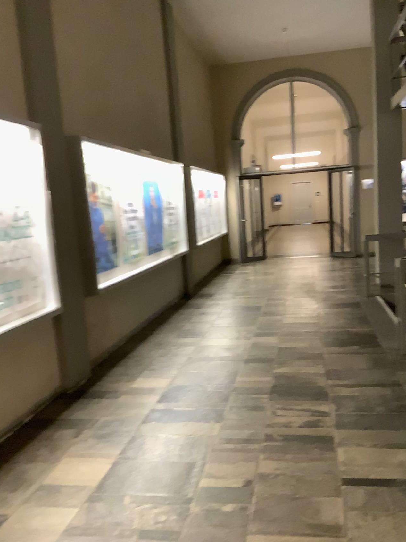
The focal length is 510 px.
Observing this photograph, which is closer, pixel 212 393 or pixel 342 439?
pixel 342 439

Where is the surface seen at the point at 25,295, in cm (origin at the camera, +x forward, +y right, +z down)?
(391, -134, 18)

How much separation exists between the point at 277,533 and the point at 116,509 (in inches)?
33.1

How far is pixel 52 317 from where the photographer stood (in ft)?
14.0

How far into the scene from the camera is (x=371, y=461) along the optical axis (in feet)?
9.51

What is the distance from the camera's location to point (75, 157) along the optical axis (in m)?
4.56

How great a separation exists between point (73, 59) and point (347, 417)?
3.77 metres

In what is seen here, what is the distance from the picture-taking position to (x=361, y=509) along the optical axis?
2466 millimetres

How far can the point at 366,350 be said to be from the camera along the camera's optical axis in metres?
4.81

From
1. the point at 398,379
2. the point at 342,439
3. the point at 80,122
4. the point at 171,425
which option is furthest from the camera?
the point at 80,122

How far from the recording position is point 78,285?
4.53 metres

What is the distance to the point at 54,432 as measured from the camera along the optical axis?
369 centimetres

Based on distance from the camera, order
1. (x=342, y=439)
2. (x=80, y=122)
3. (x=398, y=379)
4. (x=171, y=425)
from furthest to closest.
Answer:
(x=80, y=122)
(x=398, y=379)
(x=171, y=425)
(x=342, y=439)

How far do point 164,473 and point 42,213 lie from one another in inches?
89.4

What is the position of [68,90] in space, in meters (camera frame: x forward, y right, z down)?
(4.57, -1.18, -1.58)

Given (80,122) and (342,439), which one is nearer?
(342,439)

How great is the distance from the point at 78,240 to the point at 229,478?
2551 millimetres

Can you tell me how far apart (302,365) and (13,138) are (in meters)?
3.03

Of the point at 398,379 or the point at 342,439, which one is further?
the point at 398,379

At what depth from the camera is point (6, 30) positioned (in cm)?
396

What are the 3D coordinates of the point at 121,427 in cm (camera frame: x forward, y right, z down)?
(364, -58, 111)

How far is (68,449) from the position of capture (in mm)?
3381

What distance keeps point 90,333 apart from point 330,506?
2819 millimetres
